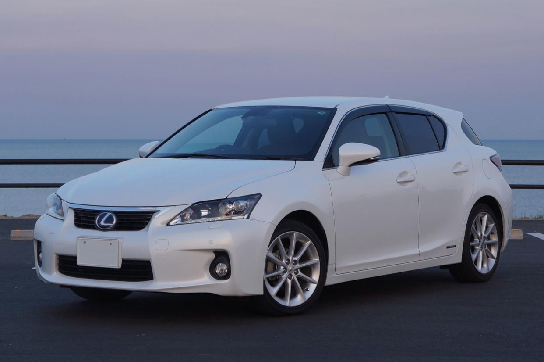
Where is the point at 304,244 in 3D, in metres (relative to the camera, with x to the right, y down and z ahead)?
(0.24, 0.47, 6.52)

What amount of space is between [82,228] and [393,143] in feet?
9.39

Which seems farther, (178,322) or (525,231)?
(525,231)

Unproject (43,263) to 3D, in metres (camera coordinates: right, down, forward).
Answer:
(-1.68, 0.61, 6.46)

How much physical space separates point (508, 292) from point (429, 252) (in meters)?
0.80

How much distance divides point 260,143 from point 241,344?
2081 mm

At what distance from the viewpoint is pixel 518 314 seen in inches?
265

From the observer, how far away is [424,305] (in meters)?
7.13

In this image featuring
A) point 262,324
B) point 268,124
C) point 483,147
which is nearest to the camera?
point 262,324

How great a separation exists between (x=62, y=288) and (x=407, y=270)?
3.07m

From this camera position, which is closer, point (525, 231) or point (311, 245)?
point (311, 245)

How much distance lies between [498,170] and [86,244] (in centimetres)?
444

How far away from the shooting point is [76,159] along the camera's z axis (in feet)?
52.5

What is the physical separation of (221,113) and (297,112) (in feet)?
2.91

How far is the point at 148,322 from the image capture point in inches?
249

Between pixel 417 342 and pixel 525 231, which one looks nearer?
pixel 417 342

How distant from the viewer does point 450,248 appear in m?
7.92

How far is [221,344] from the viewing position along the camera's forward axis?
18.2 ft

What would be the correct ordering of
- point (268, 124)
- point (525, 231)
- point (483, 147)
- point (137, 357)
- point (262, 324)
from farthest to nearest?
point (525, 231) > point (483, 147) > point (268, 124) > point (262, 324) > point (137, 357)

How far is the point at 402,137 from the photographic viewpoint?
305 inches

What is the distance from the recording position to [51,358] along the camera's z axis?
204 inches

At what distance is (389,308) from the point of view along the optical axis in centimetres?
696

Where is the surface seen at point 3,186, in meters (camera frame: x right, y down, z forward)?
(-4.88, 0.10, 15.96)
